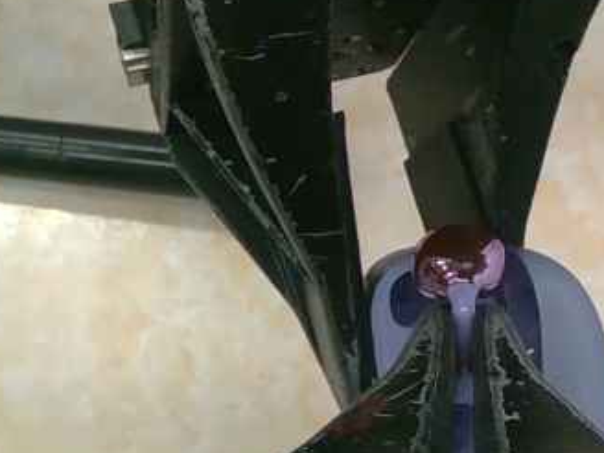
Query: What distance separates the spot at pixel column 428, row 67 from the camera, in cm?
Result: It's about 17.6 cm away.
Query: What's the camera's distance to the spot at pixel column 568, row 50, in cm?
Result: Roughly 14.7 cm.
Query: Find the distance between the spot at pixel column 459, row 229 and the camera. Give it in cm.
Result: It's roughly 15.1 cm from the lens.
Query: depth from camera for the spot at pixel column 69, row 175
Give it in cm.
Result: I'd estimate 48.3 cm.
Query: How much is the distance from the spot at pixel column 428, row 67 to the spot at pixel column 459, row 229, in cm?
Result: Best guess: 4.4 cm.
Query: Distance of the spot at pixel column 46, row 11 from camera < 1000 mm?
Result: yes
